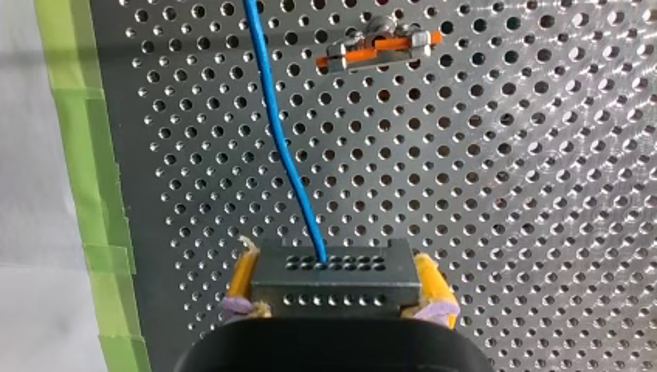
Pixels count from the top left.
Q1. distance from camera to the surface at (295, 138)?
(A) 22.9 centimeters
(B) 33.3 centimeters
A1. (B)

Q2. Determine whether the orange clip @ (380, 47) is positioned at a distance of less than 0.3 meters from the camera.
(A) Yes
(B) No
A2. (A)

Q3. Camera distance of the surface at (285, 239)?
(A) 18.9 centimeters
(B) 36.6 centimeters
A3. (B)

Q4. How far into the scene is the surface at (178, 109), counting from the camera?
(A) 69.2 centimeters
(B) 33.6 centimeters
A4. (B)

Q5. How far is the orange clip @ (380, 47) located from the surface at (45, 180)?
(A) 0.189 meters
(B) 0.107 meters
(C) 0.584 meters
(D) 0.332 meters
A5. (D)

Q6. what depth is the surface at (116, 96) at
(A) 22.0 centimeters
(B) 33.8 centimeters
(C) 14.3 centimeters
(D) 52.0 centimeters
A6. (B)

